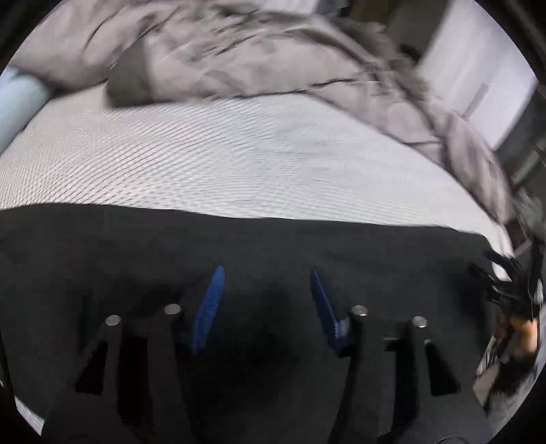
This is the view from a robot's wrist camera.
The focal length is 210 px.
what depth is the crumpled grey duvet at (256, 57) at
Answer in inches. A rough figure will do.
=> Approximately 16 in.
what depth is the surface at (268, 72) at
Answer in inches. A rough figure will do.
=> Approximately 17 in.
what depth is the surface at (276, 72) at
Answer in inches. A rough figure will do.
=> Approximately 17 in.
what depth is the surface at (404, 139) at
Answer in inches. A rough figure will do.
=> Approximately 18 in.
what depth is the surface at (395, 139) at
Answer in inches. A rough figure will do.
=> Approximately 18 in.
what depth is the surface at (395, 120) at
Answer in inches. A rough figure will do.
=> Approximately 18 in.
